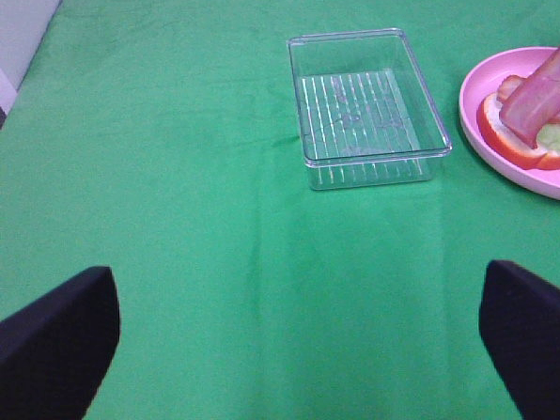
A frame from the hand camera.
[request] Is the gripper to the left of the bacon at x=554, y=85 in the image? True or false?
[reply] True
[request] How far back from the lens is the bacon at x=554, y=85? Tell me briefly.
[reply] The depth is 0.414 m.
